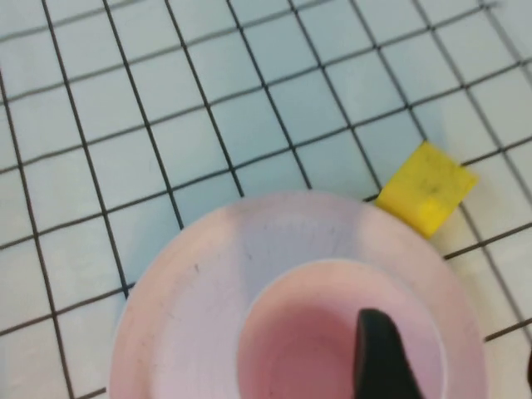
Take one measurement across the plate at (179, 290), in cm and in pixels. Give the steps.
True span ≈ 17.8 cm
Edges: (130, 295), (465, 295)
Apparent span = 465 - 130 = 335 px
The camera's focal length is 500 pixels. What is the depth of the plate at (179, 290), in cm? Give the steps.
Depth = focal length × true span / apparent span = 500 × 17.8 / 335 = 26.6 cm
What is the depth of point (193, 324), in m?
0.269
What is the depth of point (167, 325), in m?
0.268
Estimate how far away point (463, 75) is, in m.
0.328
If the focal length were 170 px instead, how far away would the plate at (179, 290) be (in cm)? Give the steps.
Depth = focal length × true span / apparent span = 170 × 17.8 / 335 = 9.0 cm
